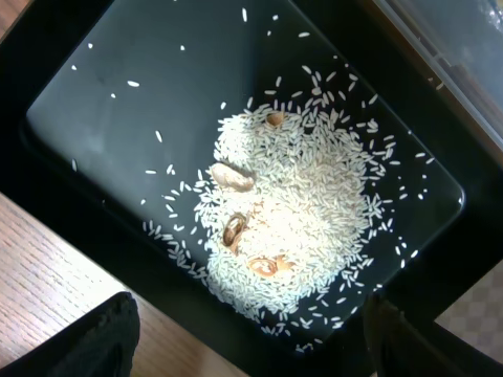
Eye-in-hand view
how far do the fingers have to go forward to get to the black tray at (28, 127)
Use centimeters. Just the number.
12.4

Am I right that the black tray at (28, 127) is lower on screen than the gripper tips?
no

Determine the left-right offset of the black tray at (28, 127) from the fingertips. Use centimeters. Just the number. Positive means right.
-12.9

